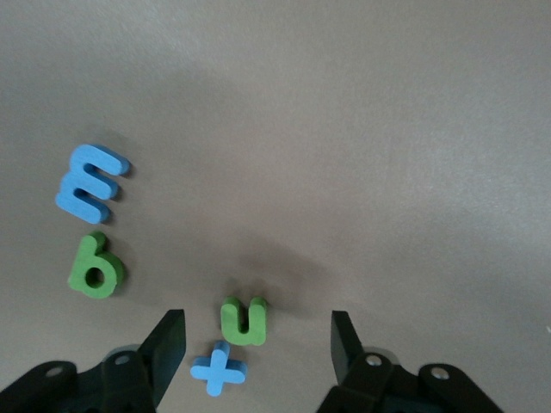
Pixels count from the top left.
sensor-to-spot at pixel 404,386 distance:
10.5 centimetres
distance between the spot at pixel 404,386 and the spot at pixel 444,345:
9.0 centimetres
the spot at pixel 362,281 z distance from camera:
17.3 centimetres
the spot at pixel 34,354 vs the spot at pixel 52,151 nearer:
The spot at pixel 52,151
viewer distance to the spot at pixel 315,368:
18.5 centimetres
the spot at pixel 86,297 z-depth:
18.2 centimetres
